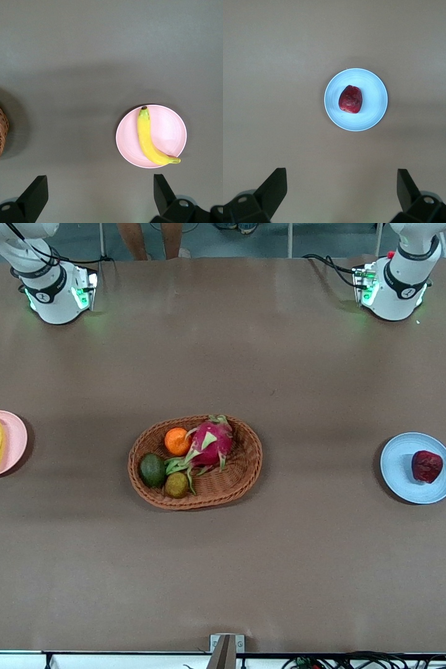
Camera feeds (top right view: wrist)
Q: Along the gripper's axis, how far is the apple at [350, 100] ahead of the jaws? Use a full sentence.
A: The approach-axis offset between the TCP and the apple at [350, 100] is 36.6 centimetres.
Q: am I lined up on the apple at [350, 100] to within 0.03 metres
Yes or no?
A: no
